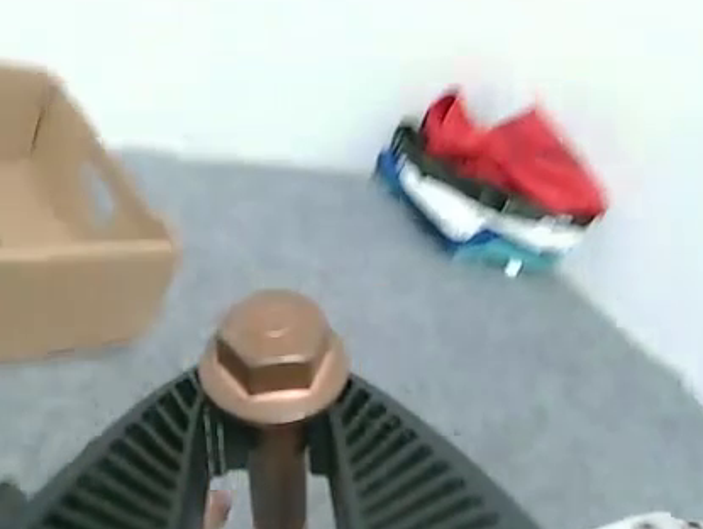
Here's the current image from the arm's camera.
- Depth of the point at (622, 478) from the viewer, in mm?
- 547 millimeters
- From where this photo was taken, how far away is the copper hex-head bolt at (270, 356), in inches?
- 4.6 inches
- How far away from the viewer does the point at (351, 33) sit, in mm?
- 660 millimeters
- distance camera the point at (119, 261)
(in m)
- 0.377 meters
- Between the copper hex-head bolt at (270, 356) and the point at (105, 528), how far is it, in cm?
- 3.6 centimeters
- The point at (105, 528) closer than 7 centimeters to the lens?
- no
